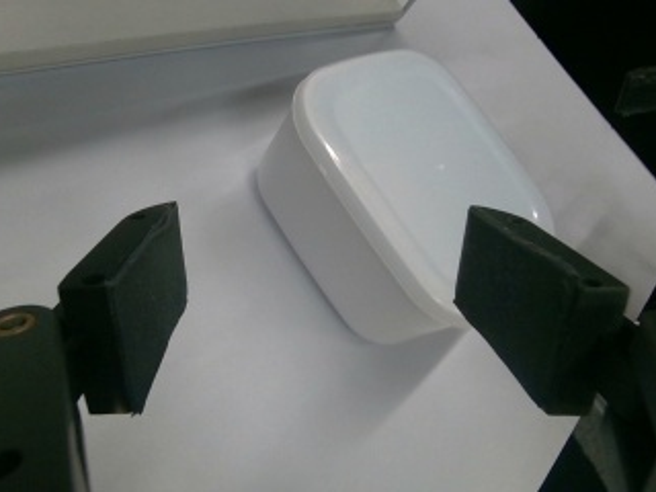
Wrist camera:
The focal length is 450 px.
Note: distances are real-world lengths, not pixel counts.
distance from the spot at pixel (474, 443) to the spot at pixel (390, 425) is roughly 5 cm
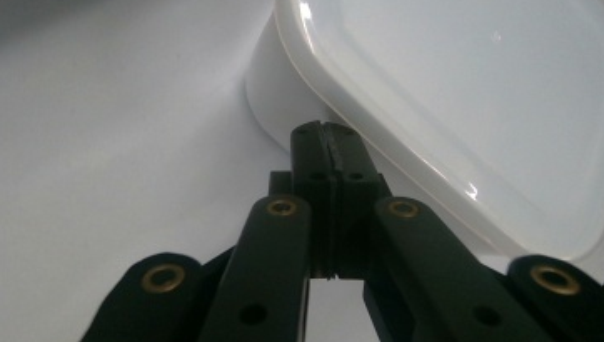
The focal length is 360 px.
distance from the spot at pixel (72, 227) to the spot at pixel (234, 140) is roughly 6 cm
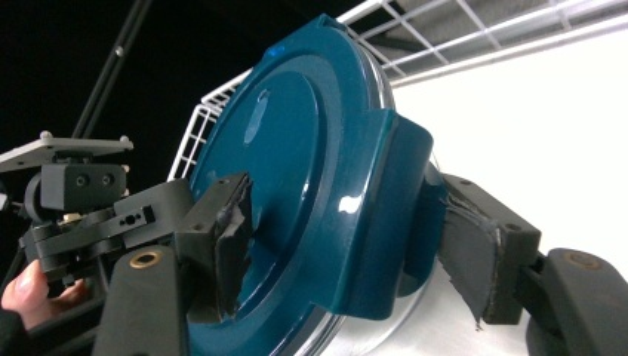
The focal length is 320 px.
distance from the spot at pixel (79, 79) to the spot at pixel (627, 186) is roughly 116 cm
